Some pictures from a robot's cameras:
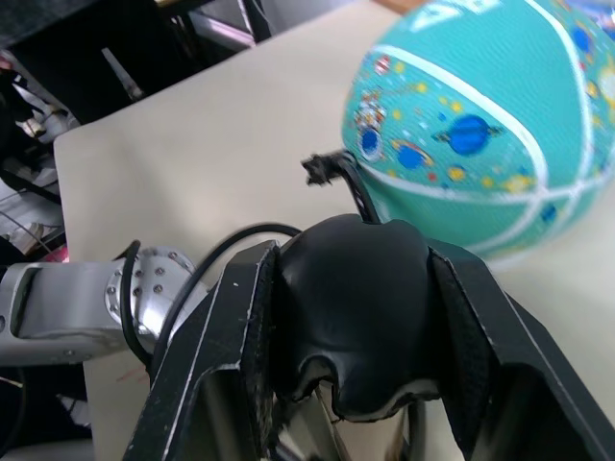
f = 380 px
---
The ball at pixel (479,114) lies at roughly 17.8 centimetres from the camera.
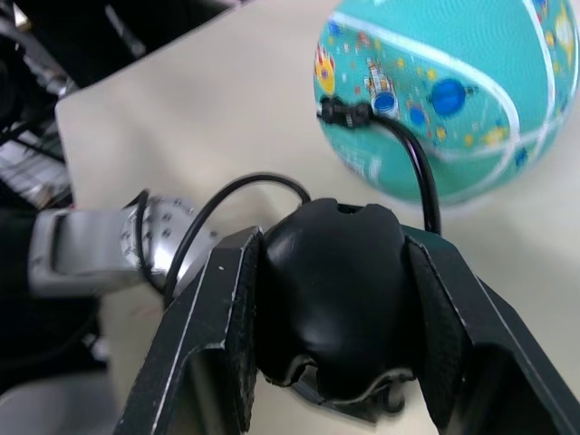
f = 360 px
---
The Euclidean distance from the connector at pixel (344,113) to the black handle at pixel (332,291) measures 17.2 centimetres.
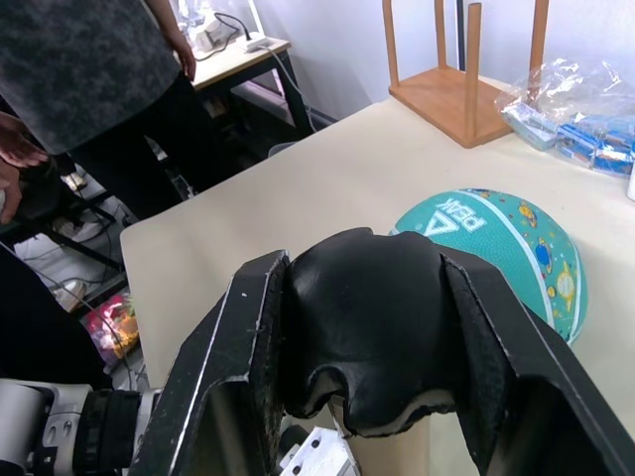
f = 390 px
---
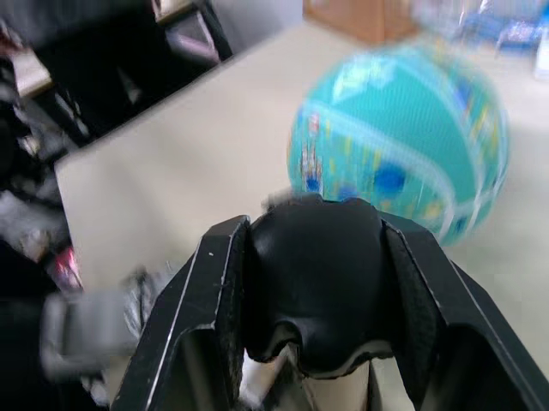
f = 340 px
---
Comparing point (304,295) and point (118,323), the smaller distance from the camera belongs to point (304,295).
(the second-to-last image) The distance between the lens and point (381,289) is 7.4 centimetres.
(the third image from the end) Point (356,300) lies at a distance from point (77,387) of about 44.0 centimetres.
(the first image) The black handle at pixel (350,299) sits 7.0 centimetres from the camera.
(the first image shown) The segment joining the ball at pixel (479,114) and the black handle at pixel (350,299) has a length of 14.7 centimetres.
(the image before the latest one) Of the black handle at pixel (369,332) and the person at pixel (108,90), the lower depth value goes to the black handle.
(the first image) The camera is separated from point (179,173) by 45.1 centimetres.
